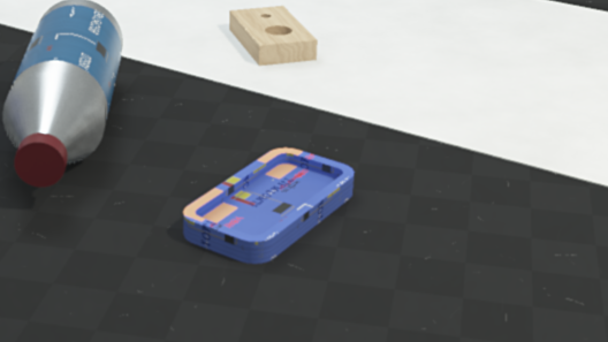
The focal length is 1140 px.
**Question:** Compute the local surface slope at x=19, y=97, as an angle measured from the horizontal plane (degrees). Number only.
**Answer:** 49

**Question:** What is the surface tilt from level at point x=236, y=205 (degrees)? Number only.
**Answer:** 0

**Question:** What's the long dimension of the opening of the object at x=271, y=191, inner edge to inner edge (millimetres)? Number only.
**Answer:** 100

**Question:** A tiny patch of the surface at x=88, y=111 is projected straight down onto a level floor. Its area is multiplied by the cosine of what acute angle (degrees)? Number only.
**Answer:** 66

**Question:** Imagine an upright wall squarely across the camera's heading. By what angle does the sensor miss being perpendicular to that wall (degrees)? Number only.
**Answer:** 63

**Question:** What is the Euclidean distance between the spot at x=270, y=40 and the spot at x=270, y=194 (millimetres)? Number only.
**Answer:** 228

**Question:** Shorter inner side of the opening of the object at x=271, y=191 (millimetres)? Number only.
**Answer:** 47

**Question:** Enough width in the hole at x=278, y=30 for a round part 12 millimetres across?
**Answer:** Yep.

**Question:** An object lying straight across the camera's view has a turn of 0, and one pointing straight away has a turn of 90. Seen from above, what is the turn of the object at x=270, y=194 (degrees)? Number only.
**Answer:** 58

